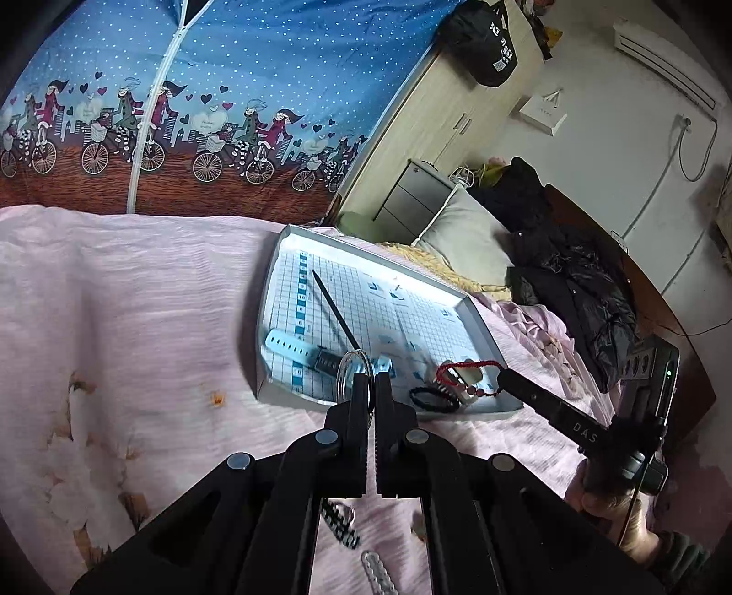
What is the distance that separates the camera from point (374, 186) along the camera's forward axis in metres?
1.15

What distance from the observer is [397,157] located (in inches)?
42.62

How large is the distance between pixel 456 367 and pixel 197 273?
0.31 m

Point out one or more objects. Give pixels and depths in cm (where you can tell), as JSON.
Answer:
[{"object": "silver clip", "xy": [380, 572]}, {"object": "silver ring bangle", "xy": [353, 366]}, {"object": "grey tray", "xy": [477, 326], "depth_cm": 46.1}, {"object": "pink bedspread", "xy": [137, 321], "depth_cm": 17.9}, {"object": "checked hair clip", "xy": [339, 522], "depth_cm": 16.9}]

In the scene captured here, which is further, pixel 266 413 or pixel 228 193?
pixel 228 193

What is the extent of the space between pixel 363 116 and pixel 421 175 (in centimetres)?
39.1

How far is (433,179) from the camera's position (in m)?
1.06

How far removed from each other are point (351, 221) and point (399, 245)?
16.86 inches

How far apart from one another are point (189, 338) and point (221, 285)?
0.243ft

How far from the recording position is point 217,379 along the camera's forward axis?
19.2 cm

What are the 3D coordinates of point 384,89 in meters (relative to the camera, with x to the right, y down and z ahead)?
(0.055, -0.750, 0.748)

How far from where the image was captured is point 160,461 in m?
0.12

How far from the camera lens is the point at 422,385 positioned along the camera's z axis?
1.037 ft

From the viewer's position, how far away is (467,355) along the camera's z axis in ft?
1.35

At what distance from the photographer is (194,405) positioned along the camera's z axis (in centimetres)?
16.7

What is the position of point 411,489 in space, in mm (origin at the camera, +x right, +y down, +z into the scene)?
(12, 50, 65)

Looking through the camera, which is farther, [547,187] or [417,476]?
[547,187]

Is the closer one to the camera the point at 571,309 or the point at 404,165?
the point at 571,309
